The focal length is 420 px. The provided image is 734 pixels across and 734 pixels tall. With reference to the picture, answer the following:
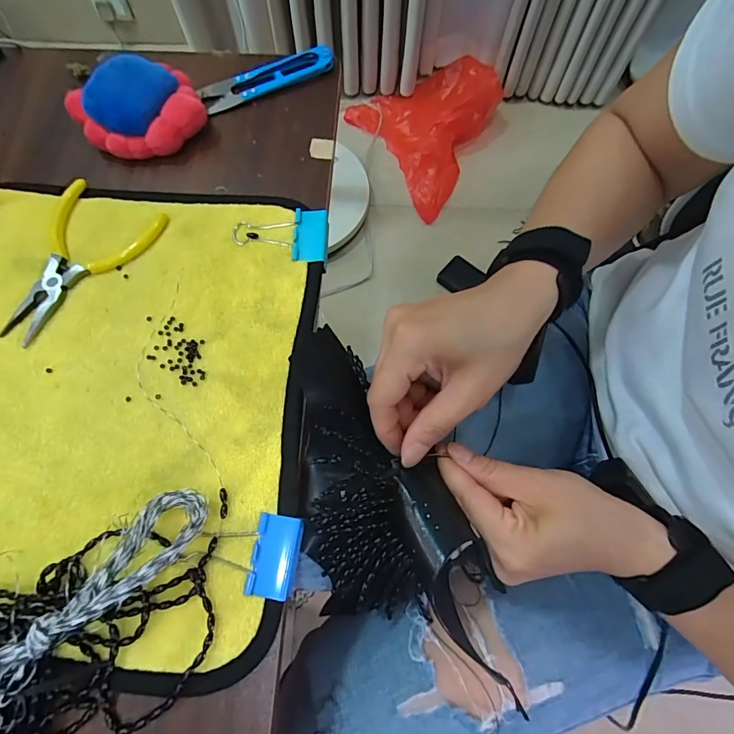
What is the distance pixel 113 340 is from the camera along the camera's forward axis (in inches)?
10.21

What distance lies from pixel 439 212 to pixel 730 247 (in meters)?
0.82

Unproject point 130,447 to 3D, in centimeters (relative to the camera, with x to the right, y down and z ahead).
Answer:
(-13.5, 4.6, 24.0)

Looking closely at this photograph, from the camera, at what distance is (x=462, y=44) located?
107.8 cm

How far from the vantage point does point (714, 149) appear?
0.25 metres

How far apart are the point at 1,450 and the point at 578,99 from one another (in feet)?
4.34

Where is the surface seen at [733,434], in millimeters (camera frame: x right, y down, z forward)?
(205, 38, 234)

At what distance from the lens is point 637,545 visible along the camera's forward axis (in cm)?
23.2

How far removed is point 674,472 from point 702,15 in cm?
28.7

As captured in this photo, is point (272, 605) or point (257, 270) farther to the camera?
point (257, 270)

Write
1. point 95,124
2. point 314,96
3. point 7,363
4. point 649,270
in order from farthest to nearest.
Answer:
point 649,270, point 314,96, point 95,124, point 7,363

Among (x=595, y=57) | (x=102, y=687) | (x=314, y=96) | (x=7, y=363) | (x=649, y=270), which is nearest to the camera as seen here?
(x=102, y=687)

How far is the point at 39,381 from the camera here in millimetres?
252

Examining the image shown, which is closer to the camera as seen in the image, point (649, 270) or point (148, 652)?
point (148, 652)

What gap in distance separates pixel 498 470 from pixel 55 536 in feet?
0.82

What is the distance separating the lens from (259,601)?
8.46 inches

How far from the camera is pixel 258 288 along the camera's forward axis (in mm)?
272

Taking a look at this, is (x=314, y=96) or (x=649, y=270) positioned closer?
(x=314, y=96)

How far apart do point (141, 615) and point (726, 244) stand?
36.7cm

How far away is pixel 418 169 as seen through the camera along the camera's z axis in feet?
3.23

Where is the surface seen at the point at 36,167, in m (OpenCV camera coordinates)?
(-0.241, -0.145, 0.307)

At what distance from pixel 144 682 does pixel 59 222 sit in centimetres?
28.2

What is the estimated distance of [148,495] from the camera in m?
0.23
